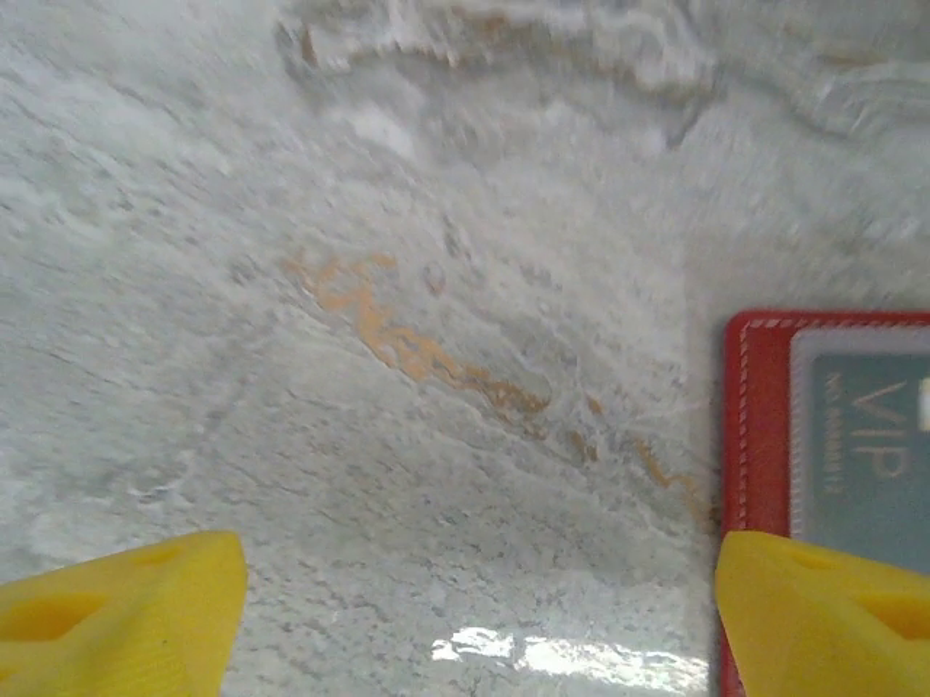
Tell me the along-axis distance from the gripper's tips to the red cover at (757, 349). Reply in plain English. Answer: Approx. 4.5 cm.
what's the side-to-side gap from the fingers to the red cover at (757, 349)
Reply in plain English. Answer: Estimate: 6.1 cm to the right.
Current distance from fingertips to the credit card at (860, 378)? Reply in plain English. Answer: That's about 9.0 cm.
